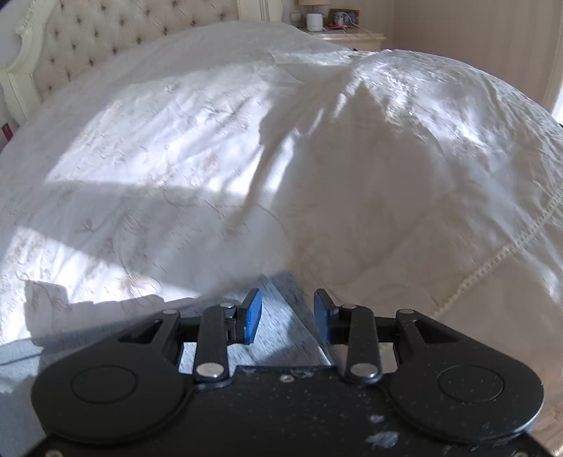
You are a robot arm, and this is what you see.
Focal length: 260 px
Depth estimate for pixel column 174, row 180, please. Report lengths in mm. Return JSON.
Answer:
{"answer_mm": 359}
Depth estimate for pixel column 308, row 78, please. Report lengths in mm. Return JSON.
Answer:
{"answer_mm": 478}
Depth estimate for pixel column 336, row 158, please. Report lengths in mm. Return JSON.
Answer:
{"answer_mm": 284}
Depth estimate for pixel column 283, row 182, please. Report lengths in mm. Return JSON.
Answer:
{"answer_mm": 313}
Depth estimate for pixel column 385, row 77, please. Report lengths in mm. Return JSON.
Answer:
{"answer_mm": 283}
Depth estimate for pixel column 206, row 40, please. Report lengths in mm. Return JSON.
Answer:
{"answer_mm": 898}
